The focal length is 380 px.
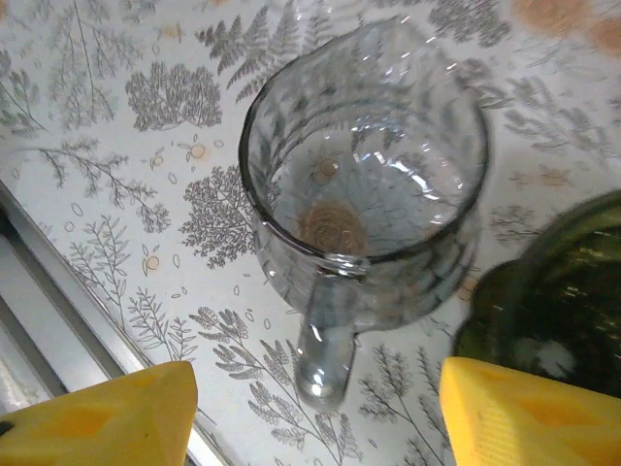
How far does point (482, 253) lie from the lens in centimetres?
19.4

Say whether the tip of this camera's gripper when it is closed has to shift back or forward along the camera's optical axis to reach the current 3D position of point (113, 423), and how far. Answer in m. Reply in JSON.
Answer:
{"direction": "back", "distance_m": 0.030}

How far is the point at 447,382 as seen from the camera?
0.090 m

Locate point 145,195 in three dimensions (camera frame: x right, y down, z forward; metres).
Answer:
(-0.102, -0.022, 0.229)

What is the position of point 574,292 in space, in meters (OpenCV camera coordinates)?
(0.118, 0.027, 0.170)

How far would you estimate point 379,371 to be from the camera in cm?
18.5

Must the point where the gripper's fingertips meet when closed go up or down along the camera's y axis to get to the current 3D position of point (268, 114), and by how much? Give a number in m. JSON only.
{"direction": "up", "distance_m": 0.076}

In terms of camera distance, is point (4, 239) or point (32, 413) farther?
point (4, 239)

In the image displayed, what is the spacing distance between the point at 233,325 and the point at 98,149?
0.147 m

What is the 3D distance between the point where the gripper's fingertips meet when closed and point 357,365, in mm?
101

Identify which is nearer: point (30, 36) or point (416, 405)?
point (416, 405)

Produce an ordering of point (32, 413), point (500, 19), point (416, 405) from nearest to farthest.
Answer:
point (32, 413) → point (416, 405) → point (500, 19)

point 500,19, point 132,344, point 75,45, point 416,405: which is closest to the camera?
point 416,405

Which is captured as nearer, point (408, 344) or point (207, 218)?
point (408, 344)

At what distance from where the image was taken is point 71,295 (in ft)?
0.714

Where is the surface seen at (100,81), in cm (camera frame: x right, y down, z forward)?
(-14.6, -10.4, 25.7)

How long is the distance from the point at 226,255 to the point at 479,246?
0.135 m

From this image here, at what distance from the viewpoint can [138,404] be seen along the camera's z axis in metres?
0.068

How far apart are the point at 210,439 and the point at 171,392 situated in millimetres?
131

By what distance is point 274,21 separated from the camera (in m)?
0.251

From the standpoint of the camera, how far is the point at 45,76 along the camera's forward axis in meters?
0.265

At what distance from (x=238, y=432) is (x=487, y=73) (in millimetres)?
240

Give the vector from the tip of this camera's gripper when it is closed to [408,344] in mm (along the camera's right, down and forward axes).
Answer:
(46, 19, 94)

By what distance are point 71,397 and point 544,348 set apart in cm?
19.0

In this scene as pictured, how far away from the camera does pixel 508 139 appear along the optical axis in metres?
0.208

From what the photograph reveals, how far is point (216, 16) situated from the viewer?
0.259 m

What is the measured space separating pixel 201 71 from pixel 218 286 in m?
0.143
